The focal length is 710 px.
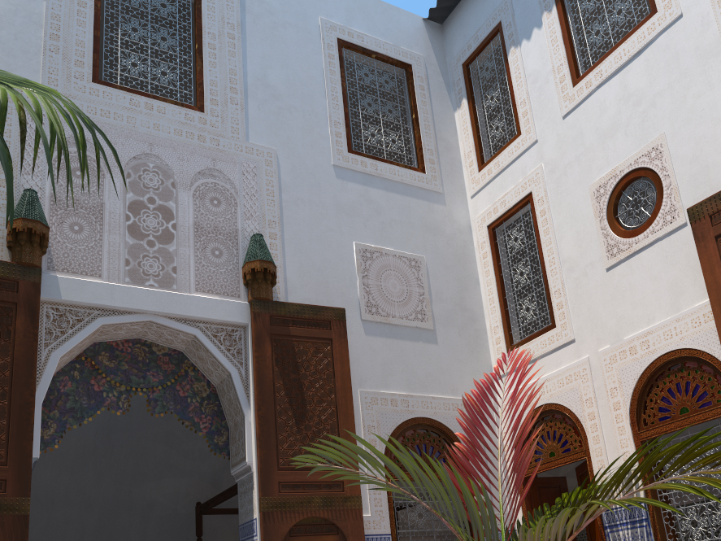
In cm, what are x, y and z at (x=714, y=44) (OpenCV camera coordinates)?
(179, -113, 380)

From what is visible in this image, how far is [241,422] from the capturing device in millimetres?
3868

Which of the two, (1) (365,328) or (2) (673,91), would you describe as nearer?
(2) (673,91)

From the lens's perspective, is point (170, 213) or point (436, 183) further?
point (436, 183)

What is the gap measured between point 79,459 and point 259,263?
299cm

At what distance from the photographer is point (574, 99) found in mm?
4636

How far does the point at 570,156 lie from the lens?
4.58m

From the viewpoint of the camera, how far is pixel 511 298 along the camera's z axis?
5006 millimetres

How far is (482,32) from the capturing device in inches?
223

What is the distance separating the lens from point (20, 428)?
318 centimetres

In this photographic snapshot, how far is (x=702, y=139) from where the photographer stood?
3.74 m

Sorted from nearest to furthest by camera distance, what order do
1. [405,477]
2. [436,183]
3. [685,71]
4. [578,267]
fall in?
[405,477] → [685,71] → [578,267] → [436,183]

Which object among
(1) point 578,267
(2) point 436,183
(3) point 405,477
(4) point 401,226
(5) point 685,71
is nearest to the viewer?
(3) point 405,477

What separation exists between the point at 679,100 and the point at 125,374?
130 inches

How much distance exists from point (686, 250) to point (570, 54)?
5.48 feet

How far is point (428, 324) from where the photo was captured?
4.74 meters

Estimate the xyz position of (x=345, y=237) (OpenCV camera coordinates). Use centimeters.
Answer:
(-10, -21, 472)

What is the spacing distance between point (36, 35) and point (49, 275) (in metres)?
1.46

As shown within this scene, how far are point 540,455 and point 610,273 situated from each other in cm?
120

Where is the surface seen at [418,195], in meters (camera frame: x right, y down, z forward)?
(0.41, -0.52, 5.23)

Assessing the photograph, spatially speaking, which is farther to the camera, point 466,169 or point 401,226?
point 466,169

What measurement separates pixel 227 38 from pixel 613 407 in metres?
3.36

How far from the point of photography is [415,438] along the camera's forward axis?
431 centimetres
